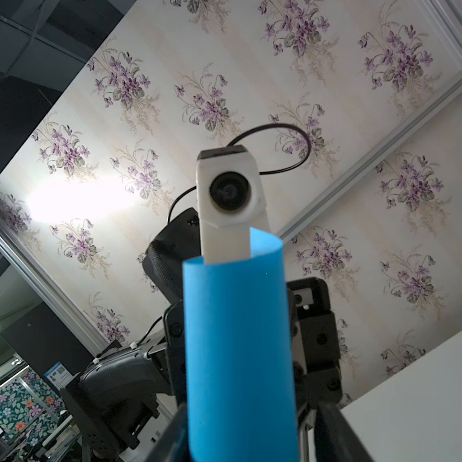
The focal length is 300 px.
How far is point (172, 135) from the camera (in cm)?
68.3
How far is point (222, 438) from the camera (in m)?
0.074
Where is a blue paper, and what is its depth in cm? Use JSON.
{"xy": [244, 446], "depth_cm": 7.3}
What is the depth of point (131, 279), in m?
0.766
